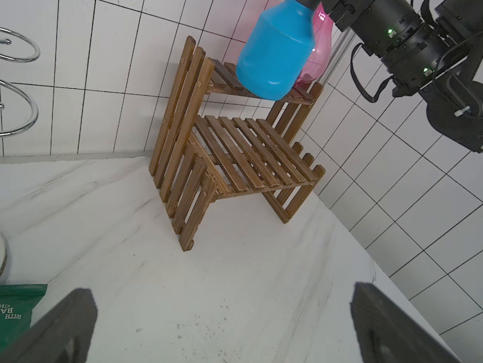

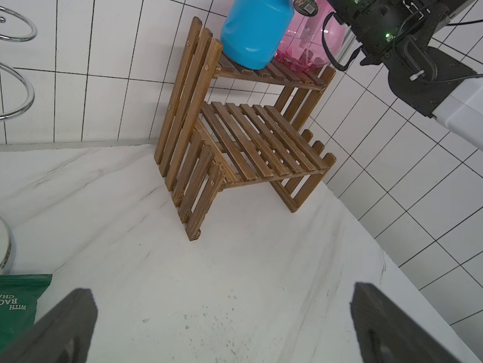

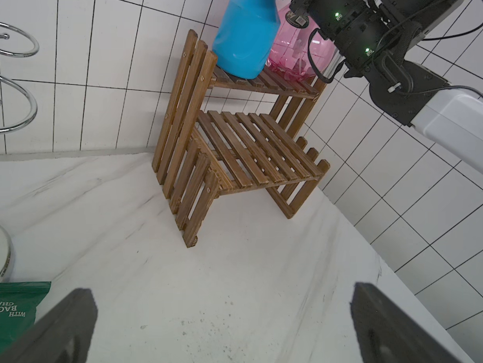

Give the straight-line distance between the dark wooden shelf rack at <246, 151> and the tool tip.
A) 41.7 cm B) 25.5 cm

A) 41.7 cm

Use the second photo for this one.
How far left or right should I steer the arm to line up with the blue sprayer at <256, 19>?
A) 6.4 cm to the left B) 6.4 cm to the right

B) 6.4 cm to the right

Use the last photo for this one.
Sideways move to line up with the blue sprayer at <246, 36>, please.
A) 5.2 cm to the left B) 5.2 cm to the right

B) 5.2 cm to the right

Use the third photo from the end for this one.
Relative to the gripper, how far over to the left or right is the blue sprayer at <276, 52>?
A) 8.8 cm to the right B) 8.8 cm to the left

A) 8.8 cm to the right

